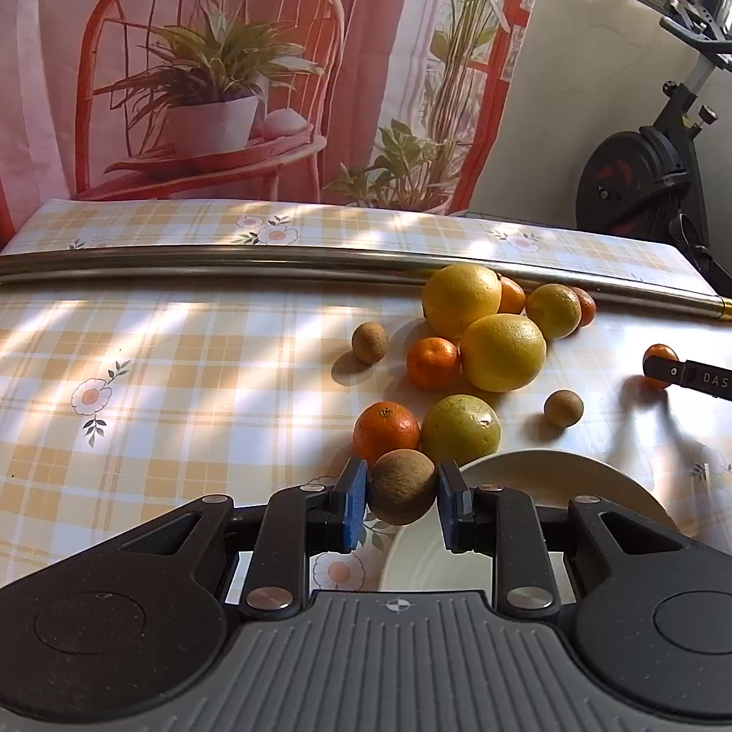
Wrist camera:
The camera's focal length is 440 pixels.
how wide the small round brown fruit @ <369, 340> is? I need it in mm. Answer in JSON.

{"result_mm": 25}

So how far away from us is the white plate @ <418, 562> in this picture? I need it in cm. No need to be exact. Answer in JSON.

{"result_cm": 21}

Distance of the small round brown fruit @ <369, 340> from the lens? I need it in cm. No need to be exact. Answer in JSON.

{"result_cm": 29}

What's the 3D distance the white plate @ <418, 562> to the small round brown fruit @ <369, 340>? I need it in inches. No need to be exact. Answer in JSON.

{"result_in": 6}

